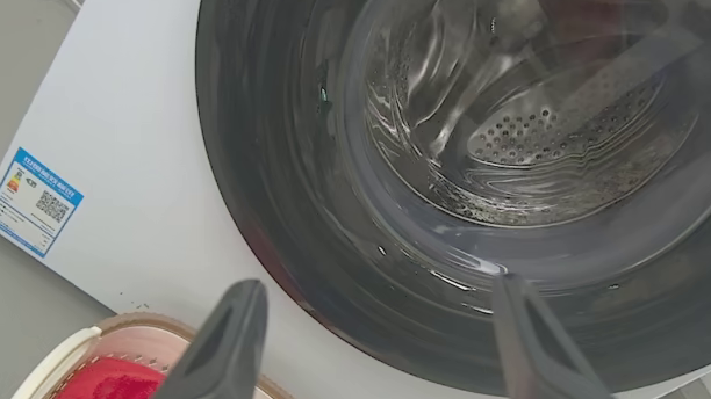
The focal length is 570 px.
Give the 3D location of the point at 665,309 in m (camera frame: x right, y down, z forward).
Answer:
(0.253, 0.090, 0.441)

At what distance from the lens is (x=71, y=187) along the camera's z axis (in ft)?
1.81

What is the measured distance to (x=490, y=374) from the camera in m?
0.49

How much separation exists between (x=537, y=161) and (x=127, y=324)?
37.5cm

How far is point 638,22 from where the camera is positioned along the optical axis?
15.78 inches

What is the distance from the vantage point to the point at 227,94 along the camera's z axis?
1.410ft

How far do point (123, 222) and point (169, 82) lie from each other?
156 millimetres

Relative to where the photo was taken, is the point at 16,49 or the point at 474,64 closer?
the point at 474,64

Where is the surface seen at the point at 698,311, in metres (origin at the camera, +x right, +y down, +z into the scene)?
(0.277, 0.090, 0.432)

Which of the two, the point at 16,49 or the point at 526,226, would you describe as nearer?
the point at 526,226

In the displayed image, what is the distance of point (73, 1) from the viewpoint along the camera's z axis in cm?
98.9

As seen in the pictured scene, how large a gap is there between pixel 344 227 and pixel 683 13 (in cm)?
29.4

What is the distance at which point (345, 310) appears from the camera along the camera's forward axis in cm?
49.5

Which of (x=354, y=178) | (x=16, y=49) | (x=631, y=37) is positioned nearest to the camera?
(x=631, y=37)

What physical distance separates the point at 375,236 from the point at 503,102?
153mm

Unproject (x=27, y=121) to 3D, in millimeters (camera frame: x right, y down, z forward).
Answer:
(-286, -67, 524)

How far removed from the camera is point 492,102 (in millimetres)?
470

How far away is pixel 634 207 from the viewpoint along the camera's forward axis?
18.30 inches

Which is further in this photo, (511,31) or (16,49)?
(16,49)

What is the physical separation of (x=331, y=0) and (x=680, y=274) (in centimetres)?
33.8

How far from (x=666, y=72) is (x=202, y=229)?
1.347 ft

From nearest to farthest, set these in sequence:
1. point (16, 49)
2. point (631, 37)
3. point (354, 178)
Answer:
point (631, 37), point (354, 178), point (16, 49)

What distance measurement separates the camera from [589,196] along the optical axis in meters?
0.49
